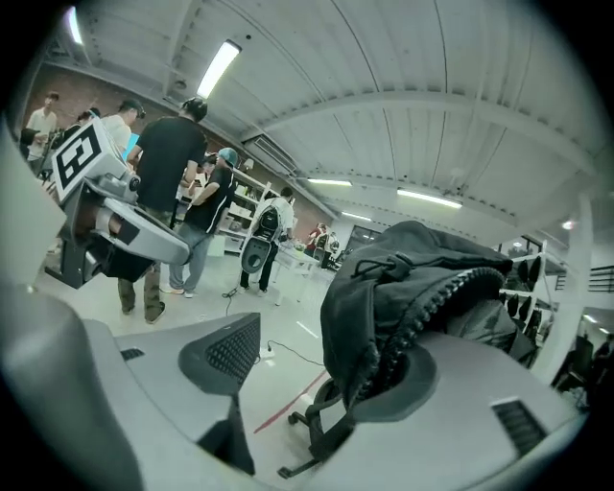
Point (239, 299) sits 1.78 meters from the camera.
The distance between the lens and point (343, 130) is 1.98 meters.
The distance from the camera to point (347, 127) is 1.86 meters.
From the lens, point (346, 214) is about 5.27 meters away.
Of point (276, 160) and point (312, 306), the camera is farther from point (276, 160).
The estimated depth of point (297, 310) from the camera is 2.13 meters.
